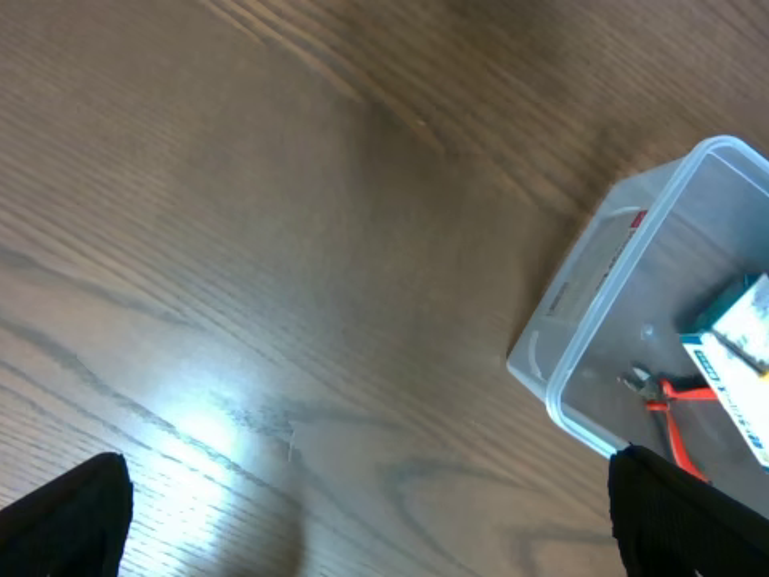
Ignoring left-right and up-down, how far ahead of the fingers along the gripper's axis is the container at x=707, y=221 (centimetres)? 29.7
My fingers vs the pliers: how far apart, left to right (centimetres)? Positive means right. +20.3
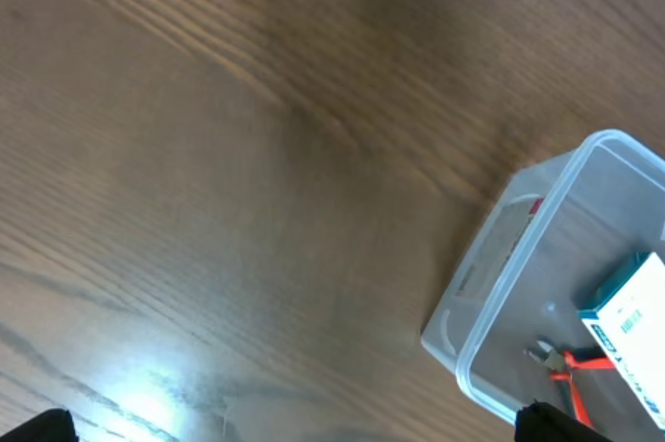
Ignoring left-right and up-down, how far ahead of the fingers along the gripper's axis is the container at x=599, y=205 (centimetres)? 29.7
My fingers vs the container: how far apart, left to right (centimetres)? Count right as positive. +23.4
